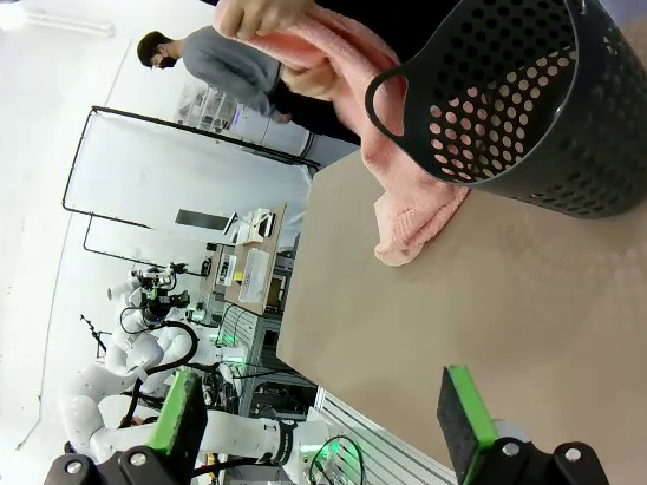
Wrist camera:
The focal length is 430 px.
Tell me the distance from the viewpoint to the spot at (531,174). Spell it out.
=> One foot.
In terms of distance to the camera, which is greater: the spot at (236,399) or the spot at (610,323)?
=> The spot at (236,399).
Guess how far the spot at (193,156) is from the lens. Spell it out.
=> Twelve feet.
how far between the spot at (45,373) and the spot at (610,323)
Spell it out.
=> Fourteen feet.
Distance from camera: which is greater, the spot at (45,373) or the spot at (605,420)?
=> The spot at (45,373).
camera to the spot at (134,249) distance pls
Spell it out.
=> Twelve feet.
In three-dimensional space, how far apart are the spot at (531,174) and the spot at (236,399)? Spell it out.
=> Seven feet.
